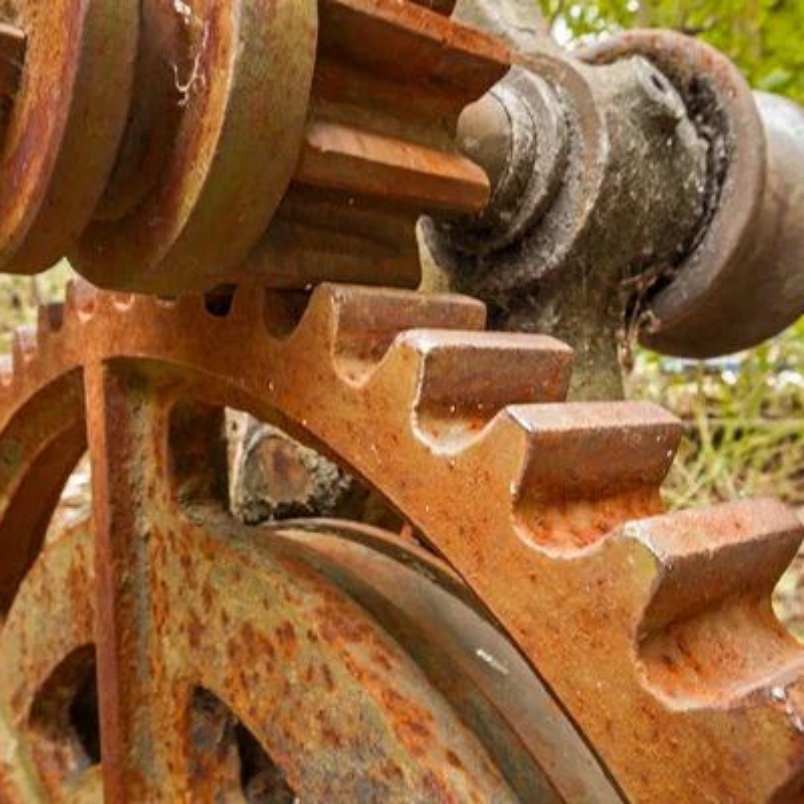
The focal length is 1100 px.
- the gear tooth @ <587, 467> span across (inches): 2.3
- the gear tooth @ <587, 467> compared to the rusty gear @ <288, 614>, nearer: gear tooth
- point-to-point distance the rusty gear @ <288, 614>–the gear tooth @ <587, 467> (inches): 5.7
